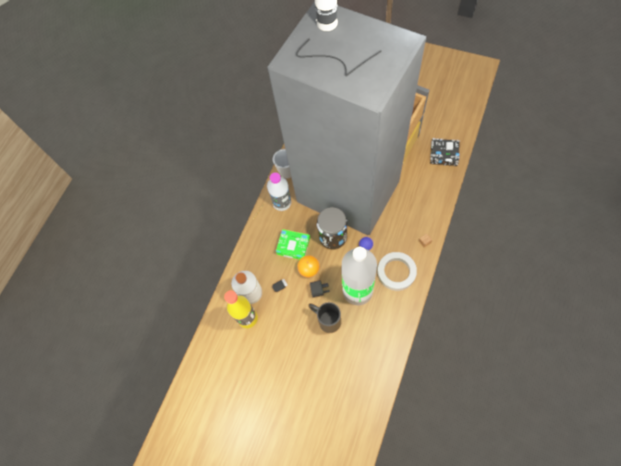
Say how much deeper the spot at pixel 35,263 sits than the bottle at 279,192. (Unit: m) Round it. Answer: roughly 1.1 meters
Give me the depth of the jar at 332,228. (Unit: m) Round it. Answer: roughly 1.4 meters
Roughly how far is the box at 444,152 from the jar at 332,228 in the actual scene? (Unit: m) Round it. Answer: roughly 0.5 meters
